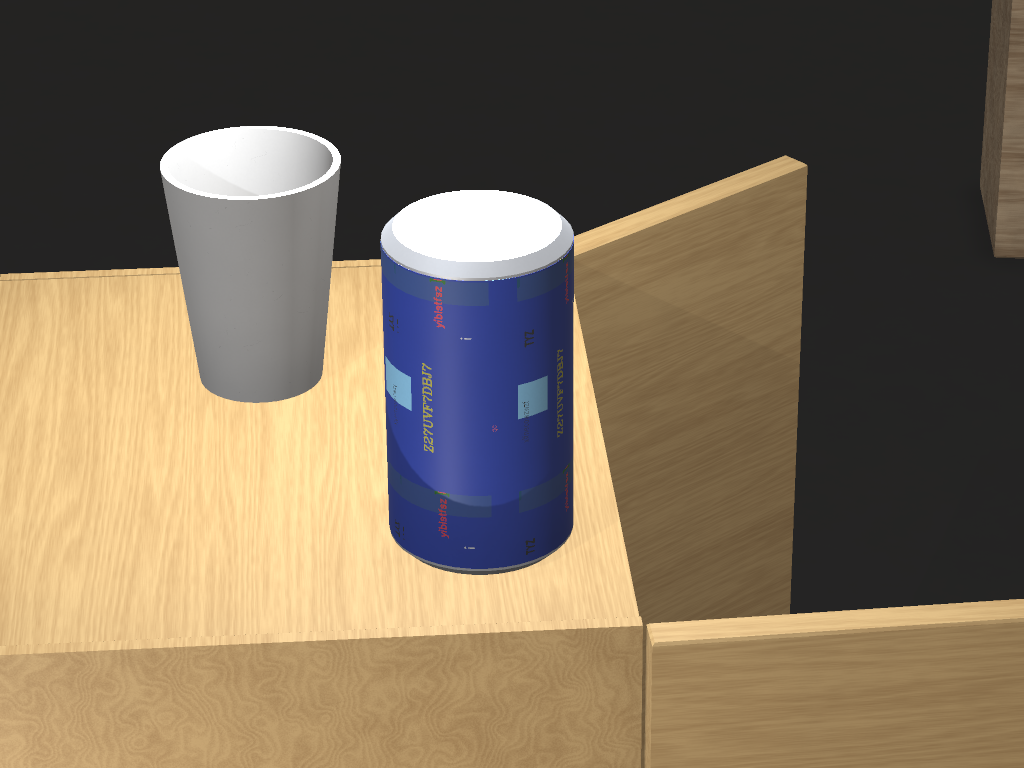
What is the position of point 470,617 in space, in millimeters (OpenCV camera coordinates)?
(-14, 80, 1080)

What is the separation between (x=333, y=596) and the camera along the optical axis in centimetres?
109.3

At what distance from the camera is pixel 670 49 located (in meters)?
4.884

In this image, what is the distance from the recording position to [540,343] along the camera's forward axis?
3.496 ft

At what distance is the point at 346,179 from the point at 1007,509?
48.67 inches

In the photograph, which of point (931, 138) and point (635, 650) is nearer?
point (635, 650)

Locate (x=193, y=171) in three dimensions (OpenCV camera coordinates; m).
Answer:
(-0.123, -0.082, 1.217)

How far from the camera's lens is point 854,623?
107.5 centimetres

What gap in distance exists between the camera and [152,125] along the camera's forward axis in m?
4.639

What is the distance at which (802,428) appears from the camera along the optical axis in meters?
3.809

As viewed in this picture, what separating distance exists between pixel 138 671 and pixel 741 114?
3.654 meters

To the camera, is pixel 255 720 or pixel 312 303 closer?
pixel 255 720

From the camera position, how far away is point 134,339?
1.266 meters

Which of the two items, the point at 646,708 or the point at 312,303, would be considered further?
the point at 312,303

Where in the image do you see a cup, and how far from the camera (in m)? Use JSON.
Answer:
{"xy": [255, 255], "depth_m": 1.180}

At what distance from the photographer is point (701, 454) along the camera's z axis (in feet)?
4.715

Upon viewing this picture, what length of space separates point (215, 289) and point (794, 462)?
0.389 meters

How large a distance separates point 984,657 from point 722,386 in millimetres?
366
